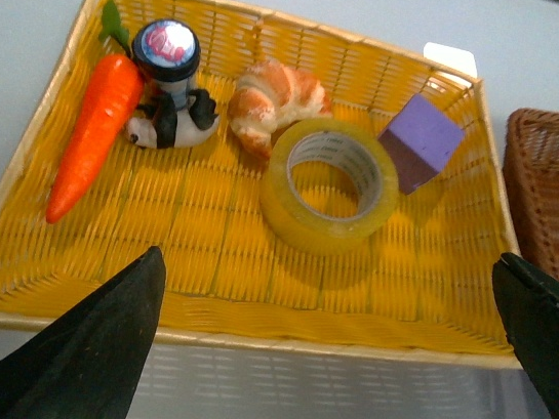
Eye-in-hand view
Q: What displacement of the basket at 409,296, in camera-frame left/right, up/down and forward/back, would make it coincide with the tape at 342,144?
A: Left by 5.6 centimetres; up by 12.9 centimetres; forward by 0.7 centimetres
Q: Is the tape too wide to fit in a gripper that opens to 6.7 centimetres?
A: Yep
